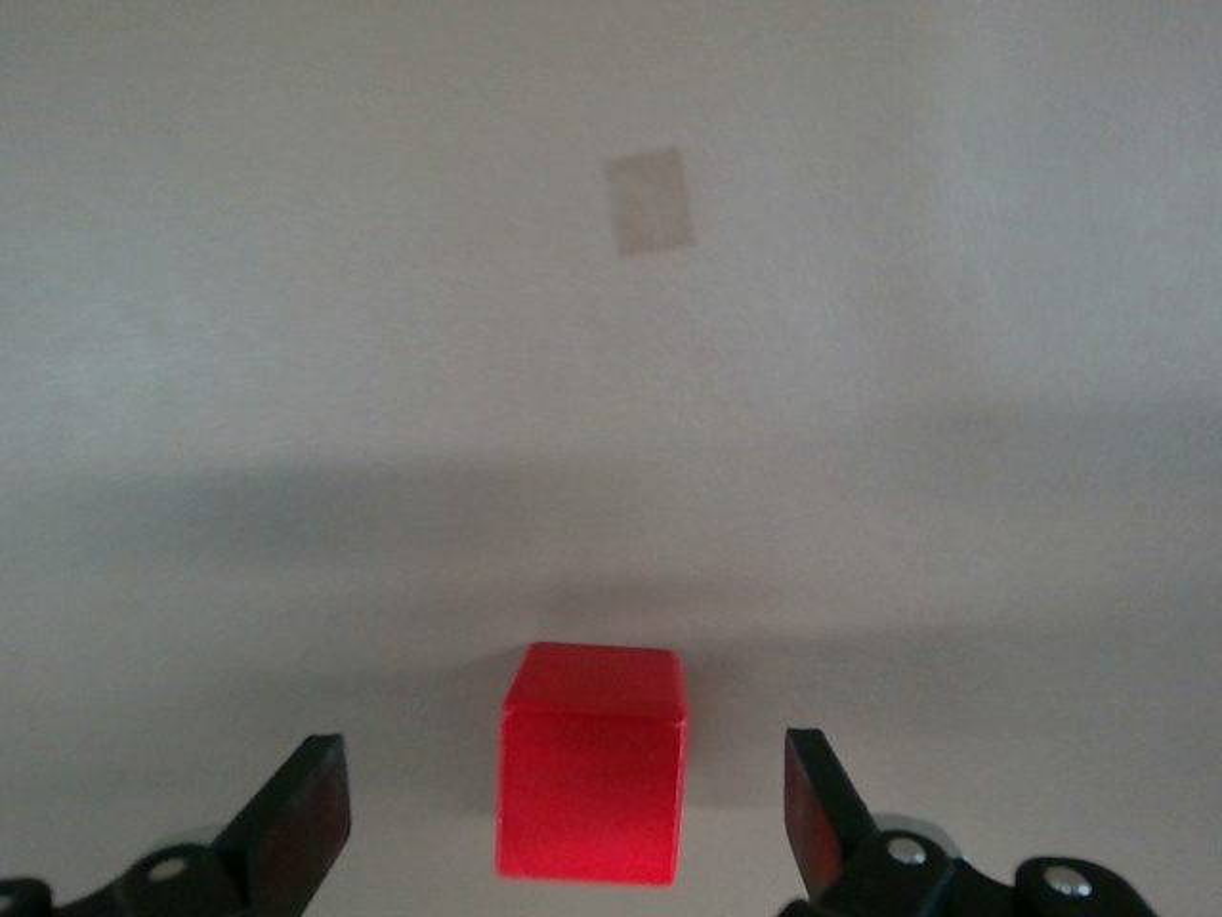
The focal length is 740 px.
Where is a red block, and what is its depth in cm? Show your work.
Pixel: (590, 789)
Opposite edges: (500, 759), (685, 769)
Apparent size = √((685 − 500)² + (769 − 759)²) = 185 px
True size ≈ 4.7 cm
Distance = focal length × true size ÷ apparent size = 740 × 4.7 ÷ 185 = 18.8 cm
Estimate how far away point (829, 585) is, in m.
0.23
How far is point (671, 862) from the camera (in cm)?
18.9
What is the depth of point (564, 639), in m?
0.23
